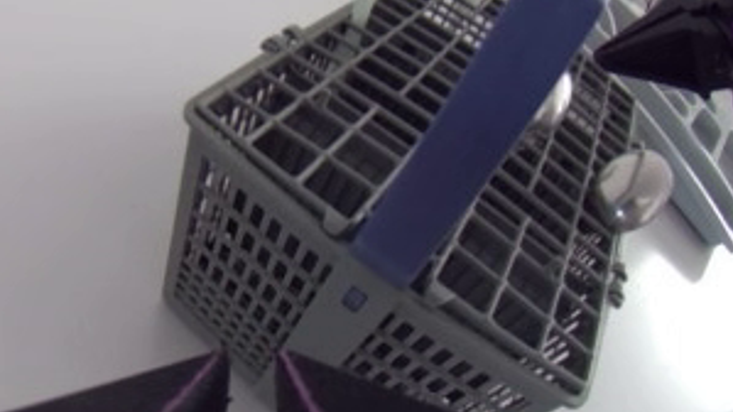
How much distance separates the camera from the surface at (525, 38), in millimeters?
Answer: Around 101 mm.
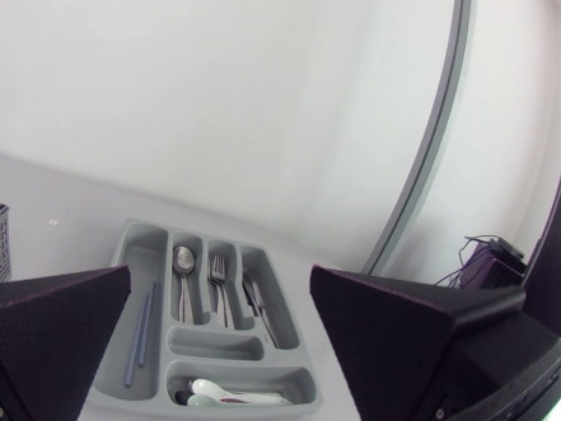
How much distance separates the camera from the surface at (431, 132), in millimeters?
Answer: Around 630 mm.
